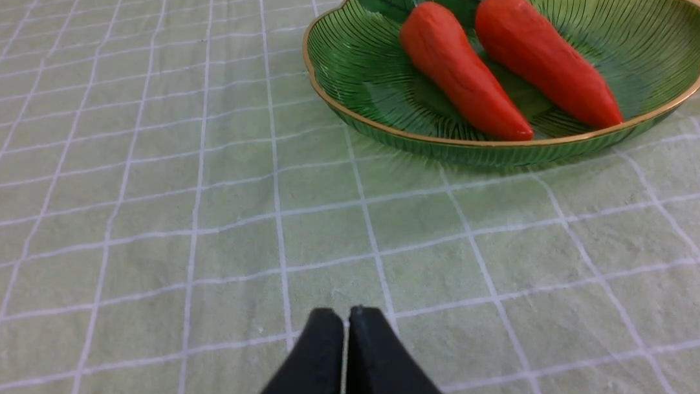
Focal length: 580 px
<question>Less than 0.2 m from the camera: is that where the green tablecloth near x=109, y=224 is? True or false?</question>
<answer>false</answer>
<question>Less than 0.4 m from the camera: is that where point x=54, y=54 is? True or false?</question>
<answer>false</answer>
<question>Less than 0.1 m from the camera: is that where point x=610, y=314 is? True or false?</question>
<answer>false</answer>
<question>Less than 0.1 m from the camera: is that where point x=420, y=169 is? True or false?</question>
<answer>false</answer>
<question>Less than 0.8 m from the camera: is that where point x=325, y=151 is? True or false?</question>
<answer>true</answer>
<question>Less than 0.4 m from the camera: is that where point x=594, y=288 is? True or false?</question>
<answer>true</answer>
